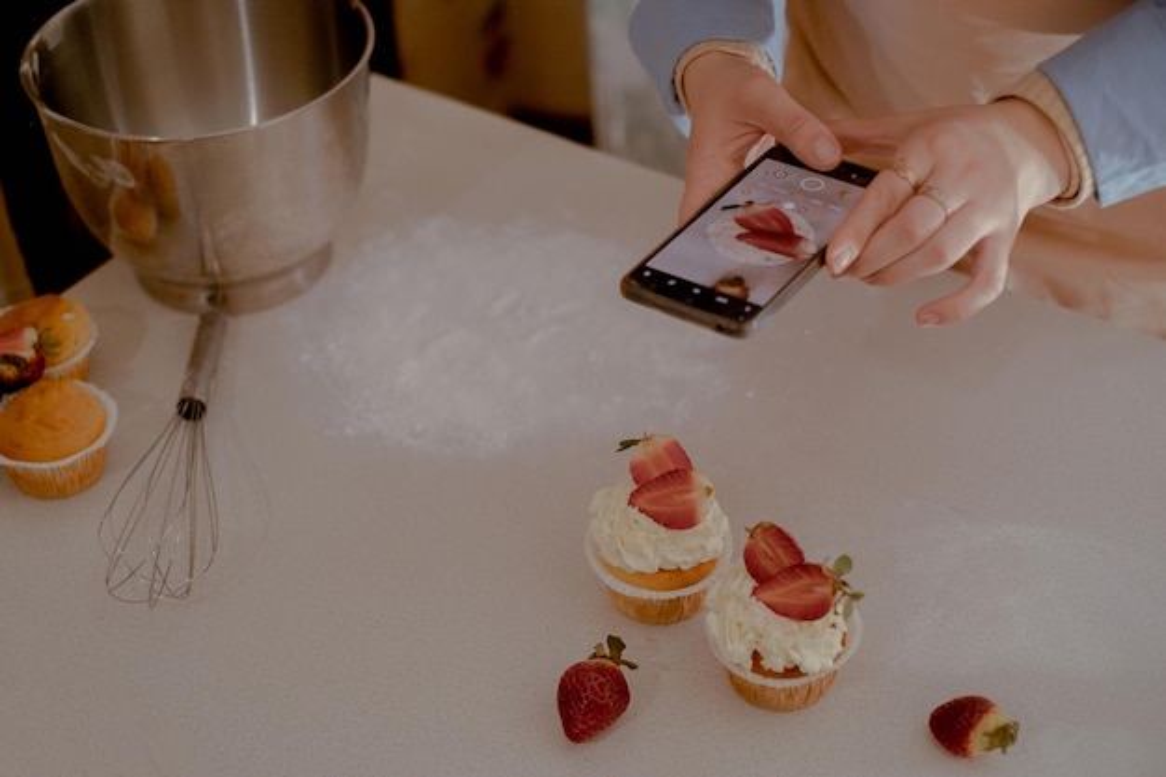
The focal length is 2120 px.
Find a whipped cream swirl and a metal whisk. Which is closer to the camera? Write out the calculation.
Whipped cream swirl: pixel (770, 628), depth ≈ 105.6 cm
Metal whisk: pixel (168, 494), depth ≈ 119.8 cm
Depths: 105.6 < 119.8
Answer: whipped cream swirl
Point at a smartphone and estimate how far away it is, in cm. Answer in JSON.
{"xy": [747, 245], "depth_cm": 114.7}
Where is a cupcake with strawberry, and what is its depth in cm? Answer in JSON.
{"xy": [658, 533], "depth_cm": 109.6}
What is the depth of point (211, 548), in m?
1.164
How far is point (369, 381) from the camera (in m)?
1.268
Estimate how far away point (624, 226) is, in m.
1.386
